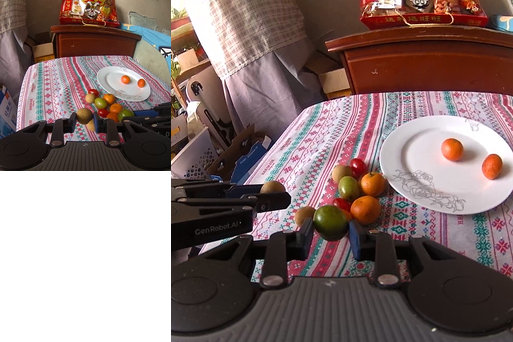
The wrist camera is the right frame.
The green fruit located at (330, 222) is roughly 0.024 meters across.
In this photo, of the white plate located at (411, 152) and the green fruit located at (330, 222), the more distant one is the white plate.
